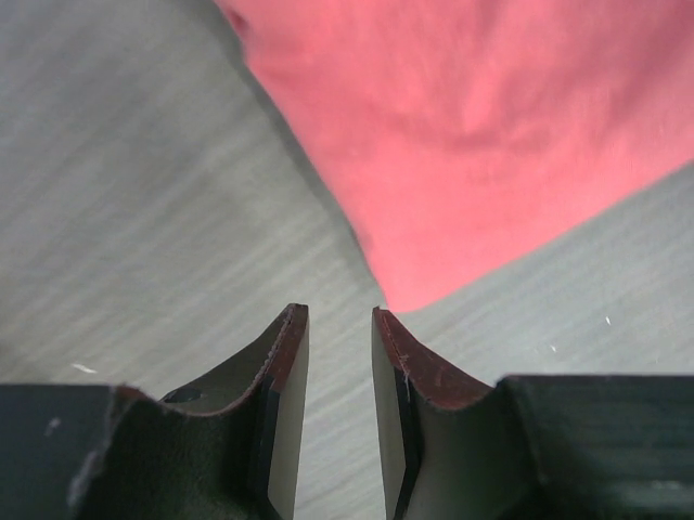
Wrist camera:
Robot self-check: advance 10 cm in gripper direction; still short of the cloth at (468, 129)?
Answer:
No
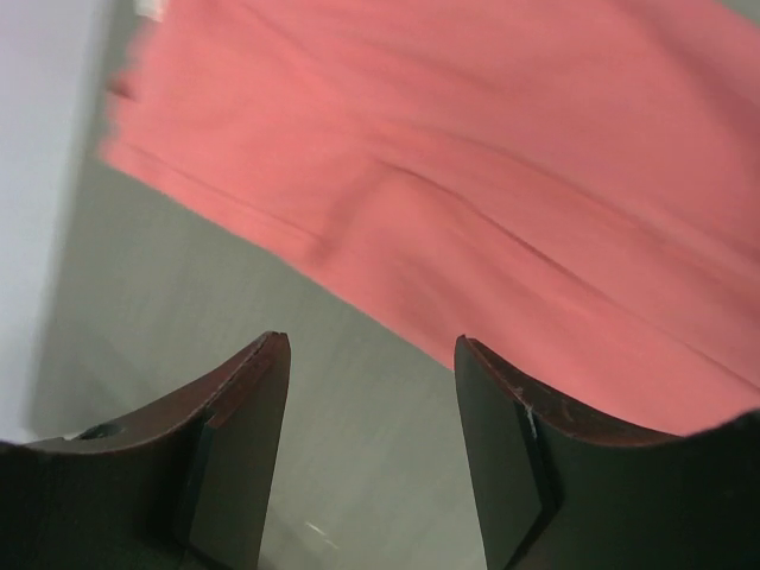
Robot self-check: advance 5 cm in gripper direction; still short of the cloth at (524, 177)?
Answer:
Yes
